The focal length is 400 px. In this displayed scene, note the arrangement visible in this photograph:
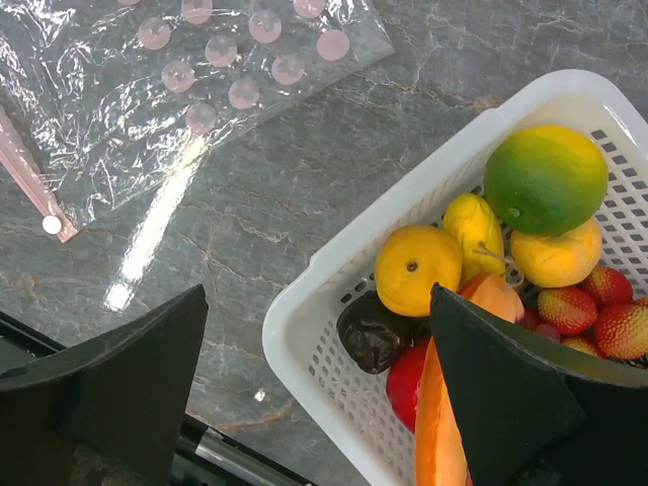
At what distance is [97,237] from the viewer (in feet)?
1.125

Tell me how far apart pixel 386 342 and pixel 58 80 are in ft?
1.126

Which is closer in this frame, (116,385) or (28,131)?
(116,385)

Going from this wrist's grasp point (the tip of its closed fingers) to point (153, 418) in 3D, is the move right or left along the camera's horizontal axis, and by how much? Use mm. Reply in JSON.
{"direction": "left", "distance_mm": 43}

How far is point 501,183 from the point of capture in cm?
26.1

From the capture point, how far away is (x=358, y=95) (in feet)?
1.080

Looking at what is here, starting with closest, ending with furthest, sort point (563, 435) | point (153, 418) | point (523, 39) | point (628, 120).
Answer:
1. point (563, 435)
2. point (153, 418)
3. point (628, 120)
4. point (523, 39)

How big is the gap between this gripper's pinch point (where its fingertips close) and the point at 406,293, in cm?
11.6

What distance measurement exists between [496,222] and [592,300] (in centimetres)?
8.9

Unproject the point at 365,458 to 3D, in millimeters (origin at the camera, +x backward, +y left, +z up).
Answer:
(-250, -27, -136)

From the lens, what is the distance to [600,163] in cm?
23.9

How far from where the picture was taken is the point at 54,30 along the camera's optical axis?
12.80 inches

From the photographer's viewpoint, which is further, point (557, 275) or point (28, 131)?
point (28, 131)

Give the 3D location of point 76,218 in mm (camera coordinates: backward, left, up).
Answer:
(-341, 214, 22)

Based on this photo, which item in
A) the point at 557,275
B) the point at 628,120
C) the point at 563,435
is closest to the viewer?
the point at 563,435

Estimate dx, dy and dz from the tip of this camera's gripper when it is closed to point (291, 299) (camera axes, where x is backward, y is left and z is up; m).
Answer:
(-0.091, 0.017, -0.013)

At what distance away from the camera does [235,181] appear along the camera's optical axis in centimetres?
33.7

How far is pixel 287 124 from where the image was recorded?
332 millimetres

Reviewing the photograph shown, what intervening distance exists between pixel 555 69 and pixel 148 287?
0.393 meters

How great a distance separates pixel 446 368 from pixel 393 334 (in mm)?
156

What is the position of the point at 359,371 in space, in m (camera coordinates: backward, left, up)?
(-0.311, -0.030, -0.100)

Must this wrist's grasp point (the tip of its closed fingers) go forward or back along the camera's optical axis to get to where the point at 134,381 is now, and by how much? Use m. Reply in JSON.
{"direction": "back", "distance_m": 0.056}

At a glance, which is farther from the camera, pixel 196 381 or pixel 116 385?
pixel 196 381

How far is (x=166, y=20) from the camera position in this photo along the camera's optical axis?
1.062 feet

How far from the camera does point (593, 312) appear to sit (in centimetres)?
27.9

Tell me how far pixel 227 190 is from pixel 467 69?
0.739ft

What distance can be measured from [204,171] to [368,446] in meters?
0.246
